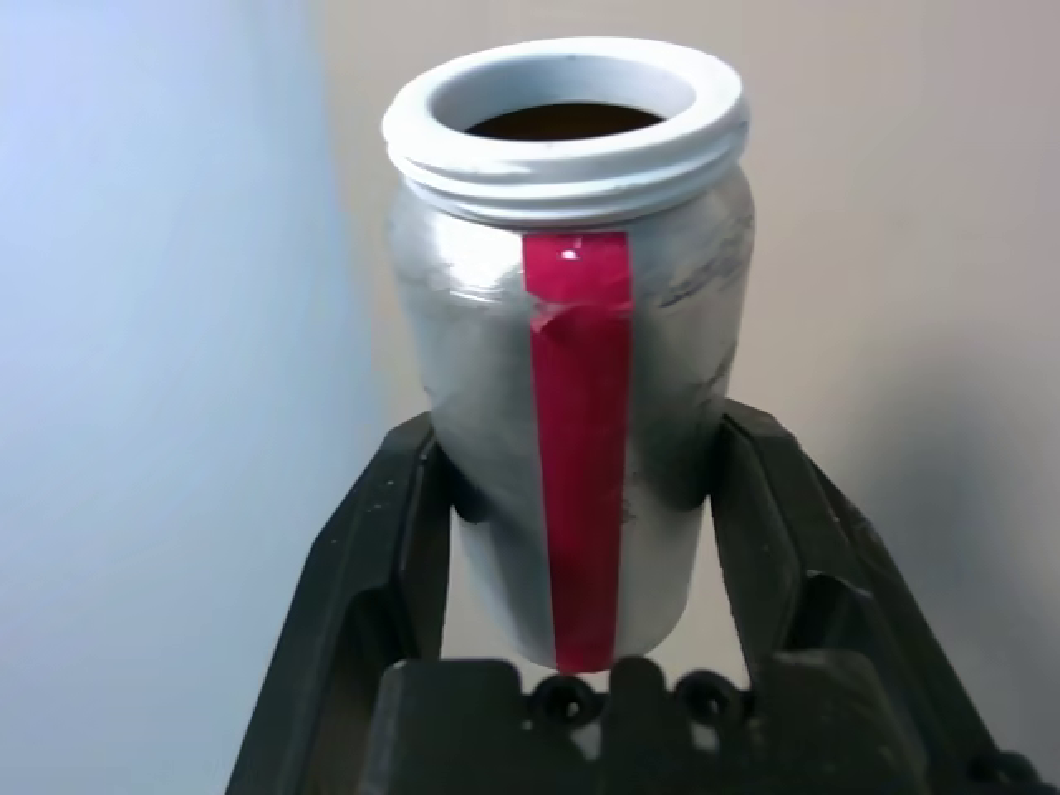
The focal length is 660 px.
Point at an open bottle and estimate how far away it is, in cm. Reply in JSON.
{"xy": [572, 332], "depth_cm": 7.6}
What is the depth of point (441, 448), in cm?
10.5
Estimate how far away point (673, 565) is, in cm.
11.4
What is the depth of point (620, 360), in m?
0.079
